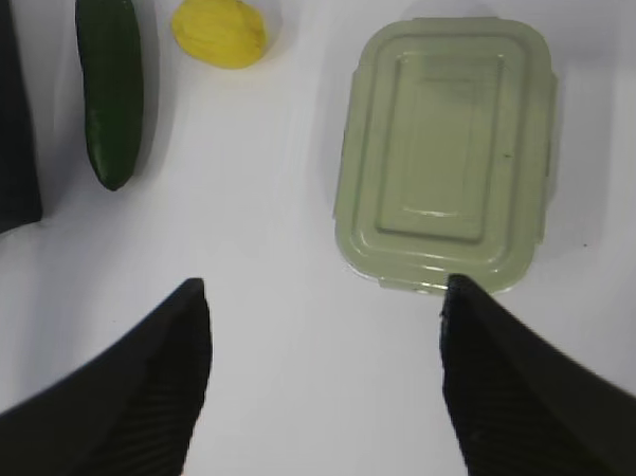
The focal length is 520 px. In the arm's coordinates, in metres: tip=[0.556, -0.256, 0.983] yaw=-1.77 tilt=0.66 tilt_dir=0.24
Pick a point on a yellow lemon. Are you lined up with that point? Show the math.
Yellow lemon: pixel (217, 29)
Going straight down, the gripper lands at: (424, 294)
Gap right in the image ~ -0.127 m
Gap up in the image ~ 0.178 m
Image right, in the arm's axes = (cos(yaw), sin(yaw)) = (cos(-1.77), sin(-1.77)) = (-0.198, -0.980)
Image up, in the arm's axes = (-sin(yaw), cos(yaw)) = (0.980, -0.198)
Move = gap right * image right + gap up * image up = -0.127 * (-0.198, -0.980) + 0.178 * (0.980, -0.198) = (0.200, 0.089) m
New position = tip + move = (0.556, -0.256) + (0.200, 0.089) = (0.756, -0.167) m
Distance to move = sqrt(0.200**2 + 0.089**2) = 0.219 m
Lined up (within 0.02 m)? 0.219 >= 0.02, so no
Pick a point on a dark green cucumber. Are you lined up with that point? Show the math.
Dark green cucumber: pixel (109, 42)
Going straight down, the gripper lands at: (424, 294)
Gap right in the image ~ -0.218 m
Gap up in the image ~ 0.184 m
Image right, in the arm's axes = (cos(yaw), sin(yaw)) = (cos(-1.77), sin(-1.77)) = (-0.198, -0.980)
Image up, in the arm's axes = (-sin(yaw), cos(yaw)) = (0.980, -0.198)
Move = gap right * image right + gap up * image up = -0.218 * (-0.198, -0.980) + 0.184 * (0.980, -0.198) = (0.223, 0.177) m
New position = tip + move = (0.556, -0.256) + (0.223, 0.177) = (0.779, -0.079) m
Distance to move = sqrt(0.223**2 + 0.177**2) = 0.285 m
Lined up (within 0.02 m)? 0.285 >= 0.02, so no
